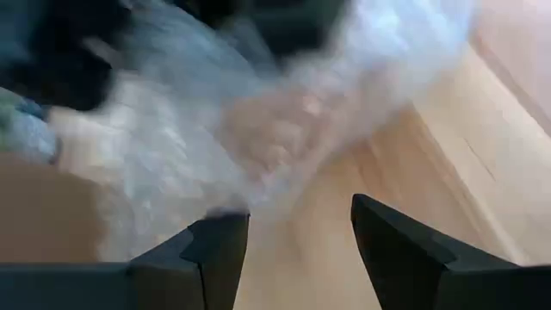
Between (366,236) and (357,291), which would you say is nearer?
(366,236)

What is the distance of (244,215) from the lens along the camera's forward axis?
0.297ft

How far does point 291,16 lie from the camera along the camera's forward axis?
105mm

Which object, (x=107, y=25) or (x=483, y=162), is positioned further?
(x=483, y=162)

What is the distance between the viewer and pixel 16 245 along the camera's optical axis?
177mm

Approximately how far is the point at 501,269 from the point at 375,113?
18.0 cm

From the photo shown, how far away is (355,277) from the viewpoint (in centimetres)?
17.1

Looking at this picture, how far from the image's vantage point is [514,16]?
20.0 centimetres

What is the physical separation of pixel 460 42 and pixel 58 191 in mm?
332

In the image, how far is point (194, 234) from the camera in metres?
0.07

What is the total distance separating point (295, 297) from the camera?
18.1cm

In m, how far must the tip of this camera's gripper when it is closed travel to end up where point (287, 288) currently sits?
0.10

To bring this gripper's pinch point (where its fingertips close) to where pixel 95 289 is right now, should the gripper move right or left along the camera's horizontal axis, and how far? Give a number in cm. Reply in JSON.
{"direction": "left", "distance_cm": 3.3}

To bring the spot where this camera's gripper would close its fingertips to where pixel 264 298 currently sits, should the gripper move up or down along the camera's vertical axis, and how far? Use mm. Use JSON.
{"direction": "down", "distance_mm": 77}

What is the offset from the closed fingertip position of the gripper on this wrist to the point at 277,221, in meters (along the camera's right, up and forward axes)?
(-0.010, -0.029, 0.099)

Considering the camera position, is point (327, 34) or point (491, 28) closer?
point (327, 34)

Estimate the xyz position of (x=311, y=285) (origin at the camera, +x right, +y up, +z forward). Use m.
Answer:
(0.022, -0.083, 0.180)

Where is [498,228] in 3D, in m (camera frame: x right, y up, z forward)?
(0.122, -0.039, 0.152)

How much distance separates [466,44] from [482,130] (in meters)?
0.07

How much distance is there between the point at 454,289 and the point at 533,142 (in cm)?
16.3

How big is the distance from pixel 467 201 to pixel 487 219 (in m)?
0.01

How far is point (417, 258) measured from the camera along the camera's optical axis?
64 millimetres

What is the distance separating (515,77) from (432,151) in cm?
7.3

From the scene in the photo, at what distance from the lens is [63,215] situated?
21.3 centimetres

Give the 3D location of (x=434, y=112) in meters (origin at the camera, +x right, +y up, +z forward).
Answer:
(0.110, 0.032, 0.195)
